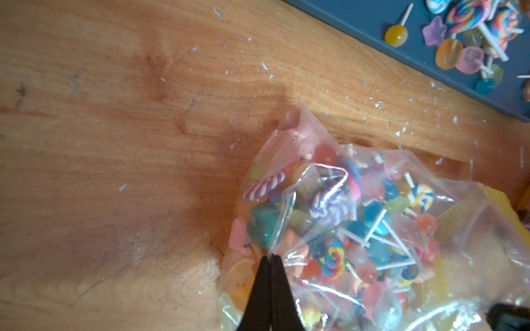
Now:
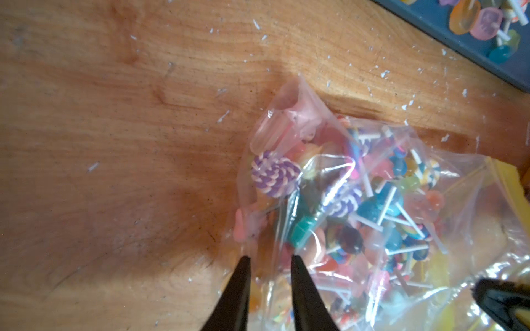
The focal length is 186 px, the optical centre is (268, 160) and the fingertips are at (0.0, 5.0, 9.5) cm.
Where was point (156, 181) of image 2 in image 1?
[174, 200]
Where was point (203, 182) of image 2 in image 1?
[215, 201]
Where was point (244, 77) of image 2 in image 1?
[254, 109]
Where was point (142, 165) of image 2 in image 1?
[164, 186]
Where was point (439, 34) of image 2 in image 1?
[426, 70]
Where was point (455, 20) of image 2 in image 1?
[441, 58]
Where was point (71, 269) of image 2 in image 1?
[96, 279]
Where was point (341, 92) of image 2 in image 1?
[338, 121]
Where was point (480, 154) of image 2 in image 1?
[473, 180]
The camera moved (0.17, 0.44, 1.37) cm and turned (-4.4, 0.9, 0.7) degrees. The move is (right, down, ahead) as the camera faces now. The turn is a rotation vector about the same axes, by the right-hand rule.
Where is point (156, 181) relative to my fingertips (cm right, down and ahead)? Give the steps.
Match in image 1: (174, 200)
Lens distortion: small
Without the rotation = (174, 200) rotated by (4.4, -0.9, -0.7) degrees = (172, 187)
Disparity in x = 172 − 156 = 16 px
Pixels from centre = 172 − 268 = -96 px
Depth = (focal length × move right − pixels from centre × move ahead) / disparity = (186 × 0.17 − (-96) × 1.37) / 16 = (31.62 − (-131.52)) / 16 = 163.14 / 16 = 10.2 cm
Right of the camera = (x − centre x) × depth / focal length = (156 − 268) × 10.2 / 186 = -6.1 cm
Down from the camera = (y − centre y) × depth / focal length = (181 − 160) × 10.2 / 186 = 1.2 cm
From the fingertips = (right, down, depth) − fingertips = (-6.1, 1.2, 10.2) − (0.0, 5.0, 9.5) = (-6.1, -3.8, 0.7) cm
Would closing now pinch that exact spot? no
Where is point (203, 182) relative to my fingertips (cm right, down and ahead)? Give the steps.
Match in image 1: (215, 201)
Lens distortion: small
Without the rotation = (215, 201) rotated by (4.4, -0.9, -0.7) degrees = (213, 187)
Disparity in x = 213 − 203 = 10 px
Pixels from centre = 213 − 268 = -55 px
Depth = (focal length × move right − pixels from centre × move ahead) / disparity = (186 × 0.17 − (-55) × 1.37) / 10 = (31.62 − (-75.35)) / 10 = 106.97 / 10 = 10.7 cm
Right of the camera = (x − centre x) × depth / focal length = (203 − 268) × 10.7 / 186 = -3.7 cm
Down from the camera = (y − centre y) × depth / focal length = (182 − 160) × 10.7 / 186 = 1.3 cm
From the fingertips = (right, down, depth) − fingertips = (-3.7, 1.3, 10.7) − (0.0, 5.0, 9.5) = (-3.7, -3.7, 1.2) cm
Would closing now pinch that exact spot? no
